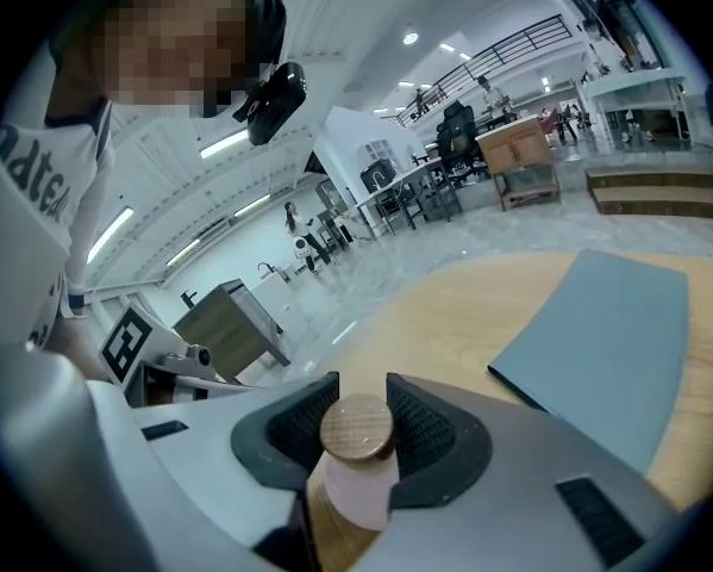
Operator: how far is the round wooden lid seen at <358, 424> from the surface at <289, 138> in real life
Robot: about 15.0 ft
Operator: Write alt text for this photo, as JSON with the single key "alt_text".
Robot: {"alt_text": "Fisheye view of a gripper holding a small round wooden object above a light wood table, with a person leaning in and an open workspace behind."}
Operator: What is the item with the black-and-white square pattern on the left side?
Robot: A white panel with a printed marker
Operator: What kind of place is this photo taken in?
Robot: It is a large, bright indoor workspace with a glossy grey floor, desks and an upper level with a railing.
